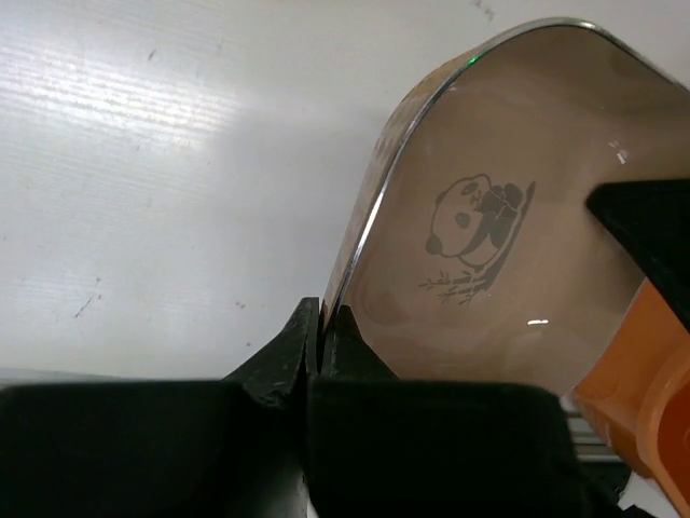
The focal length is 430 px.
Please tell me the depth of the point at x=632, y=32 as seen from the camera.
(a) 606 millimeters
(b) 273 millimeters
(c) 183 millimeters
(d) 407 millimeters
(d) 407 millimeters
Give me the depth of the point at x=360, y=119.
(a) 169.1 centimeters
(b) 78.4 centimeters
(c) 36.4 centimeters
(c) 36.4 centimeters
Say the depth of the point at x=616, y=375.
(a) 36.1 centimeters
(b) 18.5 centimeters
(a) 36.1 centimeters
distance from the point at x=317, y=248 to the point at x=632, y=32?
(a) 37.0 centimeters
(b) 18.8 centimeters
(a) 37.0 centimeters
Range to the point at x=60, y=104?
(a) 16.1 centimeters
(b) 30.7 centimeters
(b) 30.7 centimeters
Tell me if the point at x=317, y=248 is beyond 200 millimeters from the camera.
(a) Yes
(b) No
(a) Yes
